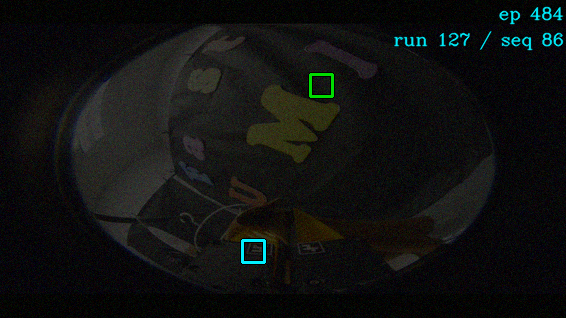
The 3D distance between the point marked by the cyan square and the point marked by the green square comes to 588 mm.
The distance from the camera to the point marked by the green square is 438 mm.
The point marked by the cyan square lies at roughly 72 mm from the camera.
